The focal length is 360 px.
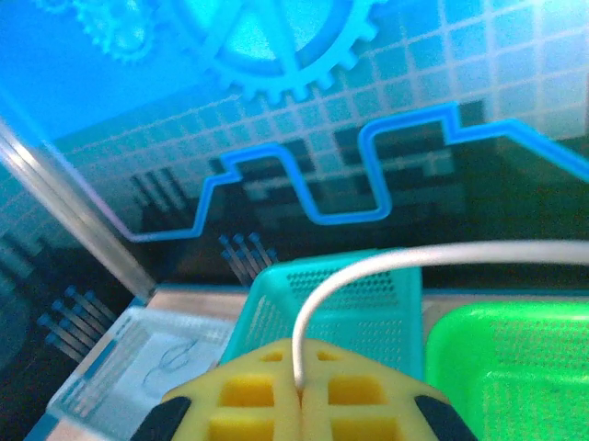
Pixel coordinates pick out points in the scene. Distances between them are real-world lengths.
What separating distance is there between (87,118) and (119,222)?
0.261 m

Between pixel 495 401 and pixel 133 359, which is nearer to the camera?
pixel 495 401

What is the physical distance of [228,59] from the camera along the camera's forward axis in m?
0.444

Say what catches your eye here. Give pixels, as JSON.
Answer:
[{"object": "cable", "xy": [368, 266]}, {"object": "thin looped wire", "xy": [170, 358]}]

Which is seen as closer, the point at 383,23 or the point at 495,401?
the point at 383,23

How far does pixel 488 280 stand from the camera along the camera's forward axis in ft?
1.755

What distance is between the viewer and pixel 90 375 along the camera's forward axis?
649mm

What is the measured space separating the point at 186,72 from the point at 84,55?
169 millimetres

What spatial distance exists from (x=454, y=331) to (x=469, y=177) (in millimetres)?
185

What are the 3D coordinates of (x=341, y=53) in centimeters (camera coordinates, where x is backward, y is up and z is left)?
(-39.4, 18.8, -5.1)

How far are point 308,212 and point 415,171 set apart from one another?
18.0 cm

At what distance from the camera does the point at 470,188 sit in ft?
1.468

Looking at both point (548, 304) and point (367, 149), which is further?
point (367, 149)

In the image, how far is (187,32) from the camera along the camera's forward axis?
43.8 centimetres

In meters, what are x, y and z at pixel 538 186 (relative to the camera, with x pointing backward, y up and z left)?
(-0.414, 0.044, -0.282)

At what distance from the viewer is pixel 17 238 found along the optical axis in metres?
0.701

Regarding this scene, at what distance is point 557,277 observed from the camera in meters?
0.490

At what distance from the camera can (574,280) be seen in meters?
0.483
